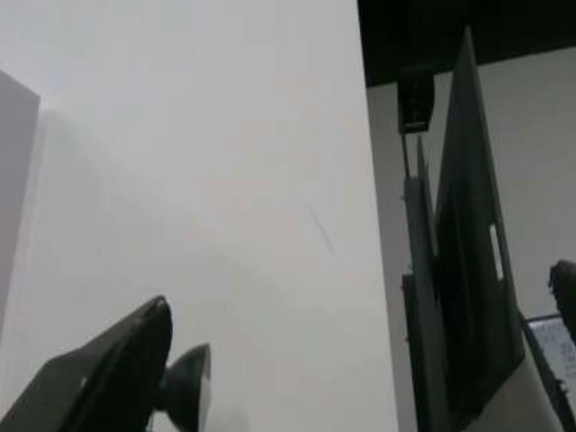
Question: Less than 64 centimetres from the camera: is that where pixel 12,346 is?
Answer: no

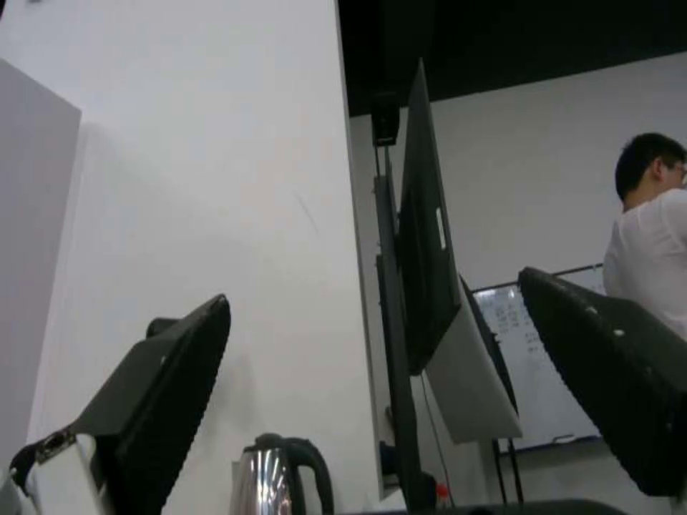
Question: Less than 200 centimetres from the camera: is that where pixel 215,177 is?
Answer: yes

